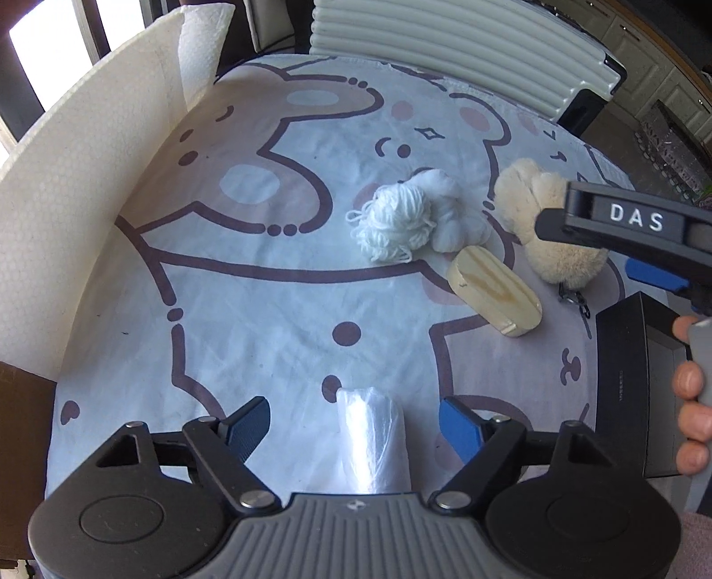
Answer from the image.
Q1. What's the camera depth reading for the surface at column 418, row 300?
A1. Approximately 0.216 meters.

Q2. The surface at column 362, row 322 — depth?
A2. Approximately 0.204 meters.

Q3. the surface at column 323, row 479 further than 0.06 meters from cam
A3. Yes.

Q4. ok so the surface at column 147, row 226 and the surface at column 310, row 142, which one is further away from the camera in this shot
A4. The surface at column 310, row 142.

Q5. Depth of the surface at column 341, row 378 from the viewer?
A5. Approximately 0.186 meters.

Q6. Could you estimate how far the surface at column 137, row 413 is from the camera?
A6. Approximately 0.156 meters.

